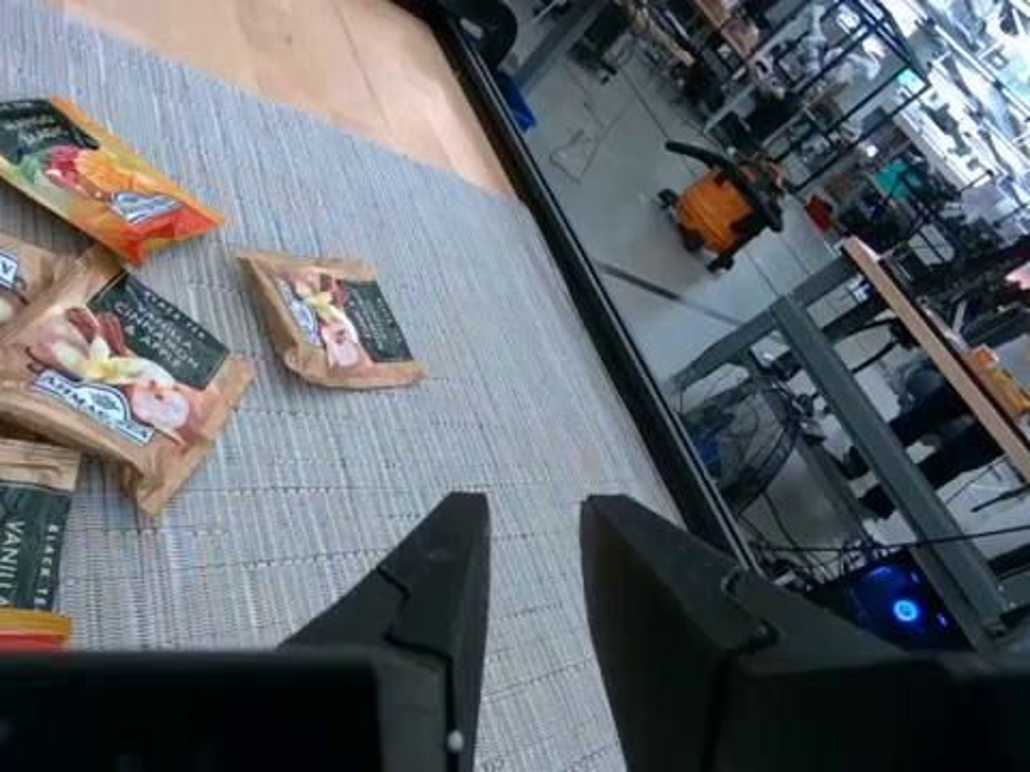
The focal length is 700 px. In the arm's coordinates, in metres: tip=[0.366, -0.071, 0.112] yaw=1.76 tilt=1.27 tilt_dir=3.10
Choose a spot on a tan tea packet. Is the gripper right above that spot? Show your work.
Tan tea packet: at (108, 374)
Where the gripper would land: (225, 743)
Error right in the picture ≈ -0.065 m
Error up in the picture ≈ 0.085 m
Picture right, in the arm's axes = (cos(yaw), sin(yaw)) = (cos(1.76), sin(1.76)) = (-0.188, 0.982)
Picture up, in the arm's axes = (-sin(yaw), cos(yaw)) = (-0.982, -0.188)
Move = error right × picture right + error up × picture up = -0.065 × (-0.188, 0.982) + 0.085 × (-0.982, -0.188) = (-0.071, -0.080) m
New position = tip + move = (0.366, -0.071) + (-0.071, -0.080) = (0.295, -0.151) m
Length of the move = √((-0.071)² + (-0.080)²) = 0.107 m
Lined up (within 0.02 m)? 0.107 ≥ 0.02, so no
